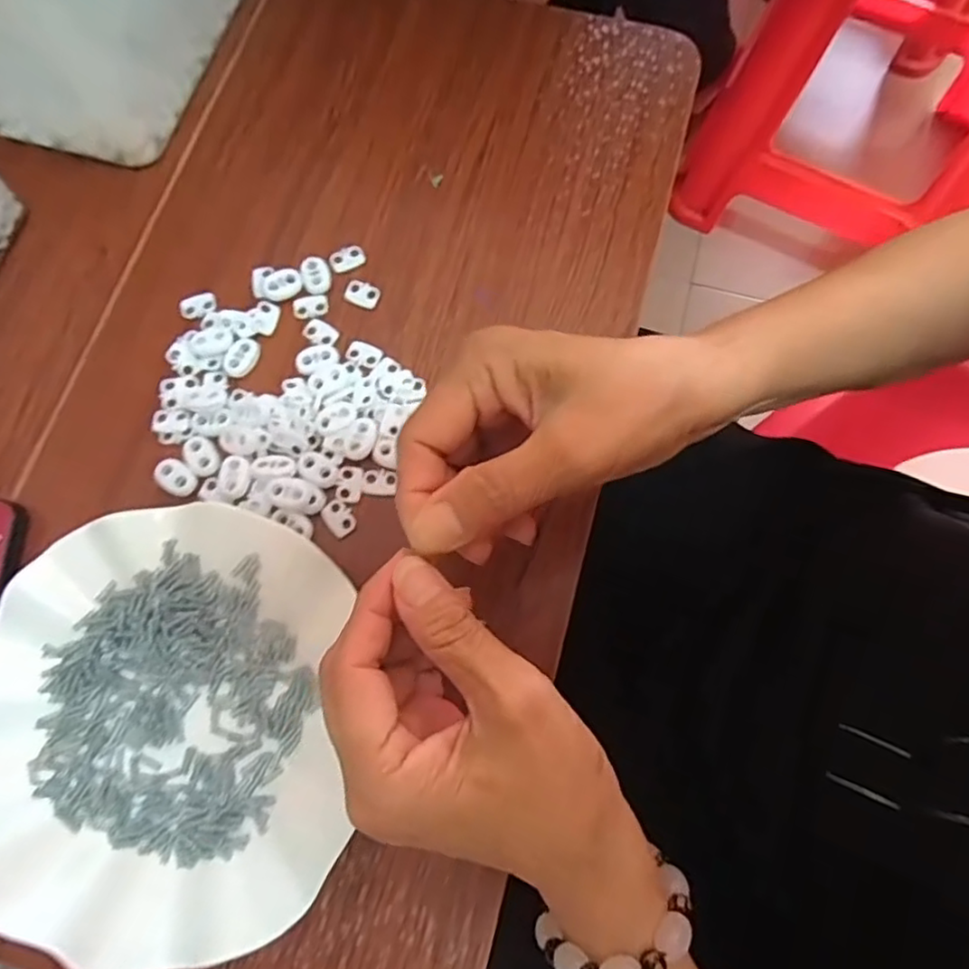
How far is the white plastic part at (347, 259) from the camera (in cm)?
36.3
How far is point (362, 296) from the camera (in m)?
0.355
